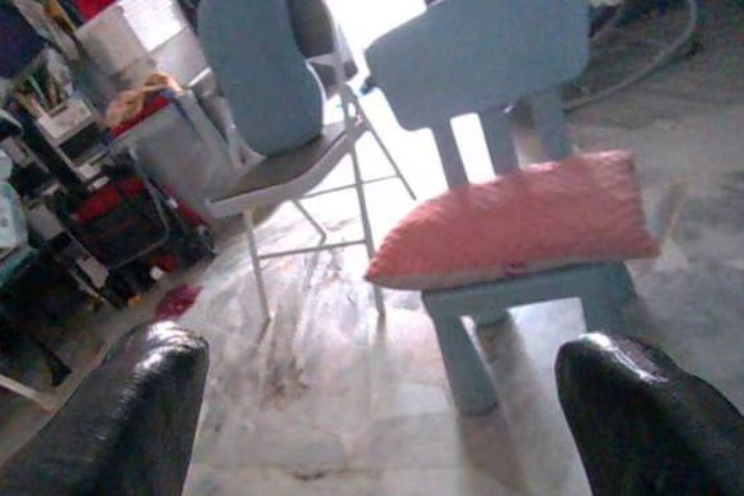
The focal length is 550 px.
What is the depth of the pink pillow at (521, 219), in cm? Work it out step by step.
Actual size ≈ 39.1 cm
Edge pixels: (384, 241), (640, 202)
Size in the image = sqrt((640 - 384)^2 + (241 - 202)^2) = 259 px
Distance = focal length * actual size / size in the image = 550 * 39.1 / 259 = 83.0 cm
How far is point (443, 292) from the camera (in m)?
0.883
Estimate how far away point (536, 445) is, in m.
0.940
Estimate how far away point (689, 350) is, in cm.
93.7
